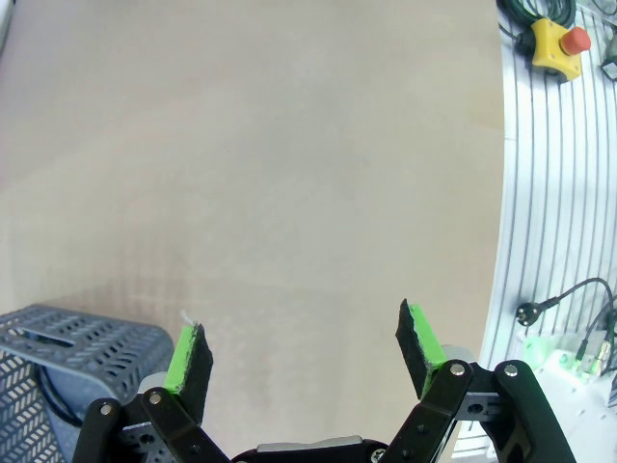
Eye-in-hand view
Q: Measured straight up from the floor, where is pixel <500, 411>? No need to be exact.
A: 22 cm
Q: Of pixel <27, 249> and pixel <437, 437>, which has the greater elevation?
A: pixel <437, 437>
